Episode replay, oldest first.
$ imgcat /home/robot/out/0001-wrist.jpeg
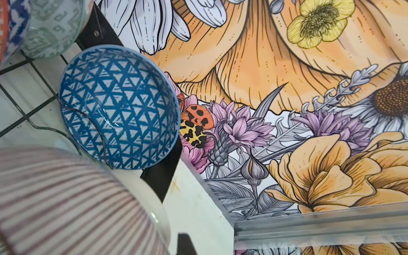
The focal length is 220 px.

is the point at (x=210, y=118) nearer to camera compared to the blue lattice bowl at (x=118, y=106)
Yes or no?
no

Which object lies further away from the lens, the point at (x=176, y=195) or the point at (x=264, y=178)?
point at (x=264, y=178)

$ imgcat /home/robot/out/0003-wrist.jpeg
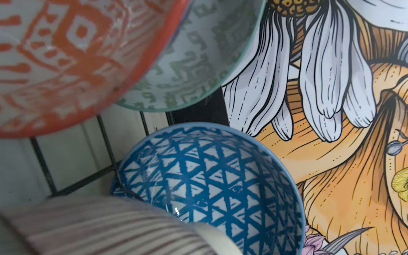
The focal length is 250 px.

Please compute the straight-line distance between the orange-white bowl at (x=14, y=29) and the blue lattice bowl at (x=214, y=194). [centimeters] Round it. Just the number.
14

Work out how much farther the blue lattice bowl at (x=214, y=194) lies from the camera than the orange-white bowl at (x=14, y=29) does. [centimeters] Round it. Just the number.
8

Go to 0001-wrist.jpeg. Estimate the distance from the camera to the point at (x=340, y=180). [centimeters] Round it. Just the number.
43

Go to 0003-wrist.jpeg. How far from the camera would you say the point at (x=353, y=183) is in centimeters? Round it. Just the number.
26

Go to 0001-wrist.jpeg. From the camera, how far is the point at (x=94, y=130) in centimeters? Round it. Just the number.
22

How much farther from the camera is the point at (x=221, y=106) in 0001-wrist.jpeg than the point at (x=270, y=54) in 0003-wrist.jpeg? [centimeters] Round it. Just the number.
11

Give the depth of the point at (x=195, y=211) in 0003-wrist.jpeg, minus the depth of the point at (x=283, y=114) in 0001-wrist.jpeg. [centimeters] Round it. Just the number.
-17

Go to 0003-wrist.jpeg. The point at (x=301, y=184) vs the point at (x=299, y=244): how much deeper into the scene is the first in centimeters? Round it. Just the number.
15

